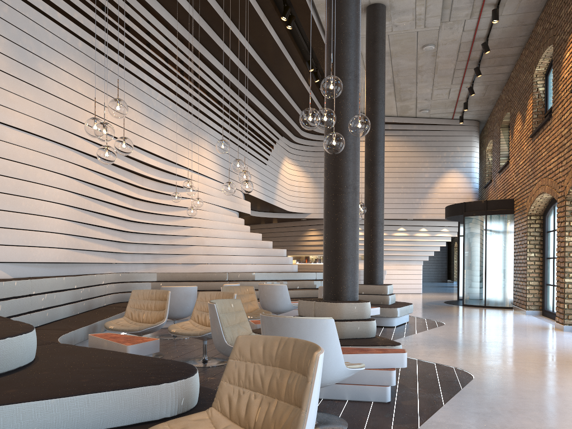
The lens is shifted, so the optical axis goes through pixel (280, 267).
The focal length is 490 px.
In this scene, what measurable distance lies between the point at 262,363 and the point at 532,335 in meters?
6.78

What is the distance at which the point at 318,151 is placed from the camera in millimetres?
17222

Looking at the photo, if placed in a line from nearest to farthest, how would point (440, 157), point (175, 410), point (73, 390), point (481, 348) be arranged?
point (73, 390), point (175, 410), point (481, 348), point (440, 157)

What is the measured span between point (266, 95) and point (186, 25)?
4000 mm

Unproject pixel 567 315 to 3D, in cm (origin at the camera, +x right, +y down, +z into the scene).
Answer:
(478, 79, 819)

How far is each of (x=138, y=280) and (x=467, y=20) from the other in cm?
847

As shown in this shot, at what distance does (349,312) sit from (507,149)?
1199cm

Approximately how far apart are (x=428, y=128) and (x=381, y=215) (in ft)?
30.0

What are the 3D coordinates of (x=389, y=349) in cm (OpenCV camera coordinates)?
(92, 70, 417)

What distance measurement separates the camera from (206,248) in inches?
389

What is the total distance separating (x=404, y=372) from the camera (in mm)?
5002

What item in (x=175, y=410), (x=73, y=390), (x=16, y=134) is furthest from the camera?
(x=16, y=134)

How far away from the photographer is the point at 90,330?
5717 millimetres

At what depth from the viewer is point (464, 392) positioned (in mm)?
4179

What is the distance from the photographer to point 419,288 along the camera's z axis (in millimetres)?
18812

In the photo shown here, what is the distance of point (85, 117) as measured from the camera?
6.38 metres

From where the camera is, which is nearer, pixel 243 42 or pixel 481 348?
pixel 481 348

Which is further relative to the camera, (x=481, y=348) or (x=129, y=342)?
(x=481, y=348)

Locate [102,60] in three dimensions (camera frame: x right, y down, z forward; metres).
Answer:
(-2.43, -2.83, 6.72)

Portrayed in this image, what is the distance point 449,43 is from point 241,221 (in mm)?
6264

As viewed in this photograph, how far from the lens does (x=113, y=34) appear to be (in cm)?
701

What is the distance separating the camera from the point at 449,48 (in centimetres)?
1146

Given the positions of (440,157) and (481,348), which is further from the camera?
(440,157)
